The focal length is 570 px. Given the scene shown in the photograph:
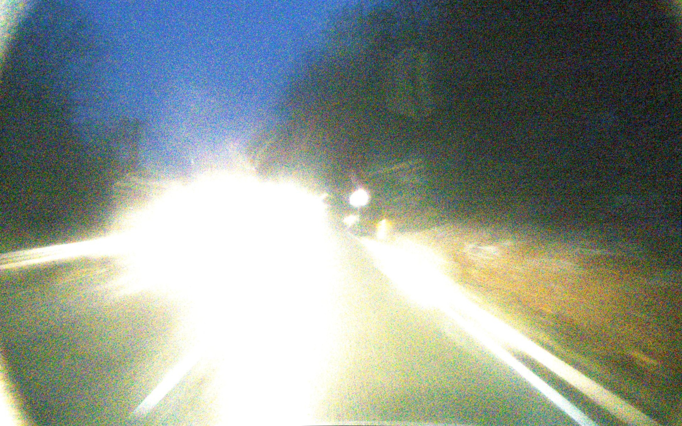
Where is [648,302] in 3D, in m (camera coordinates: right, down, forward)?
(3.53, 1.03, 6.71)

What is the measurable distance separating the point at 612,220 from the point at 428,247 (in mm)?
10824

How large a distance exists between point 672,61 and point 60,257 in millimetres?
13117

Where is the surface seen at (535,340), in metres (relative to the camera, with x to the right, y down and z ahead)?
(2.20, 1.45, 6.66)

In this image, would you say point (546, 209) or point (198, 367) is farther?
point (546, 209)

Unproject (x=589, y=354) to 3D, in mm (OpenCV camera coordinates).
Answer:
(2478, 1409, 5858)

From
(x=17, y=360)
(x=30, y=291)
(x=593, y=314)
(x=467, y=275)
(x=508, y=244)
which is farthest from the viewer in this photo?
(x=508, y=244)

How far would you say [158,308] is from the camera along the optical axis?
9.19m

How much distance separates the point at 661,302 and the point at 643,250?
1713 mm

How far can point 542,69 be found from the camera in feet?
54.6

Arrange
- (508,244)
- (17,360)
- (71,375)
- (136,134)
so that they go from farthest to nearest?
1. (136,134)
2. (508,244)
3. (17,360)
4. (71,375)

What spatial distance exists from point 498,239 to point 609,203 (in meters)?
4.22

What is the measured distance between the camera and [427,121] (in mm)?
29281

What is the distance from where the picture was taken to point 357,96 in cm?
4463

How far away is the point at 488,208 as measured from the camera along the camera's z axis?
24230 mm

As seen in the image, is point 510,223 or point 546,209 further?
point 510,223

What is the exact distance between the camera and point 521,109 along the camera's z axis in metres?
20.8

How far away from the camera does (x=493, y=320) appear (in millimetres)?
8130

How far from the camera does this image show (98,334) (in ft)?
23.7

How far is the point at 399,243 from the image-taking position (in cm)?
2496

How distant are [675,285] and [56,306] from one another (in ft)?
29.2

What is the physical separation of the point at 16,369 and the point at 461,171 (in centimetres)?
2621

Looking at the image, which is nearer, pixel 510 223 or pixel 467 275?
pixel 467 275
